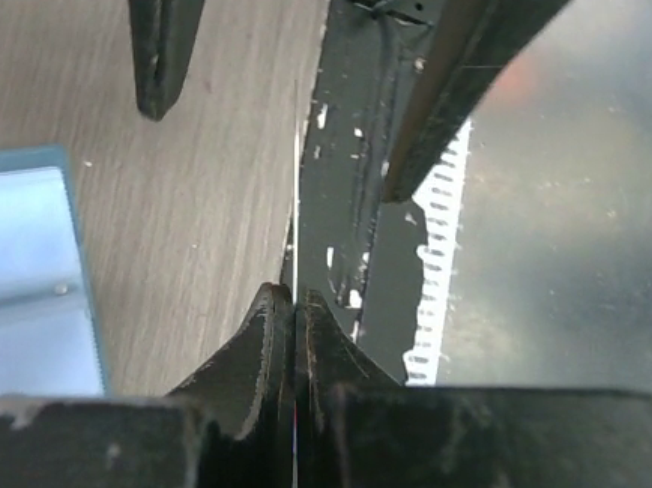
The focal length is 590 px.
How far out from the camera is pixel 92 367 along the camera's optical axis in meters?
0.320

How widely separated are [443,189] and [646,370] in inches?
9.78

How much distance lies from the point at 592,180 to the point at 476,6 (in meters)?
0.442

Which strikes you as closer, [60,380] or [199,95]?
[60,380]

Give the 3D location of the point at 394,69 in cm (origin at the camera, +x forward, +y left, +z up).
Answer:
(42.0, -4.9, 12.5)

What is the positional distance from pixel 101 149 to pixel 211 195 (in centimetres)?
7.0

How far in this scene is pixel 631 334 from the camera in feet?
1.656

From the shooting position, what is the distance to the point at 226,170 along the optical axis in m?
0.366

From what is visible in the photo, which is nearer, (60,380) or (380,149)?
(60,380)

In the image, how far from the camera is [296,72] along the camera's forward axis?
39.0 cm

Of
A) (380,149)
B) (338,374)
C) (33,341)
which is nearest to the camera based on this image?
(338,374)

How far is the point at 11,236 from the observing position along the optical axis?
0.306 m

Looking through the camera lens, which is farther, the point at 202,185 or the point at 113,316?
the point at 202,185

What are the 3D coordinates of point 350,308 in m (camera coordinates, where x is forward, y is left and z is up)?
(0.399, -0.016, -0.043)

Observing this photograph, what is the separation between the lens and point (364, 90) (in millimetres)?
410

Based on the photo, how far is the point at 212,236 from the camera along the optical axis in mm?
361

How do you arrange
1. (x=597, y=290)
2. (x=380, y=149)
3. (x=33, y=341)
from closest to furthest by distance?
1. (x=33, y=341)
2. (x=380, y=149)
3. (x=597, y=290)

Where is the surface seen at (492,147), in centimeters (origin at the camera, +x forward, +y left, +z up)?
(45.4, -12.7, 7.4)

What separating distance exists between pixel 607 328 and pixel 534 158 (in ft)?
0.505

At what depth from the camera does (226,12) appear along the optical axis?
1.213ft

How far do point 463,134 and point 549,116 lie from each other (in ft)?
0.289

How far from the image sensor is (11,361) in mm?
303

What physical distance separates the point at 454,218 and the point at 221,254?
0.578ft
